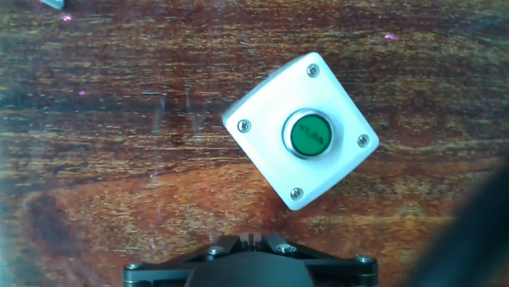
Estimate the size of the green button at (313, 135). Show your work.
Physical span: about 2.3 cm
Edges: (290, 135), (331, 135)
Span in pixels = 331 - 290 = 41 px
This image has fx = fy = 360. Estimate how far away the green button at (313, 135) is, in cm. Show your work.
Distance from the camera = focal length * physical span / span in pixels = 360 * 2.3 / 41 = 20.2 cm
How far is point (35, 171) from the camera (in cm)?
26.6
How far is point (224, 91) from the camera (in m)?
0.277
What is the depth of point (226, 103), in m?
0.278
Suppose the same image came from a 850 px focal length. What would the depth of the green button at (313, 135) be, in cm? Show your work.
Distance from the camera = focal length * physical span / span in pixels = 850 * 2.3 / 41 = 47.7 cm
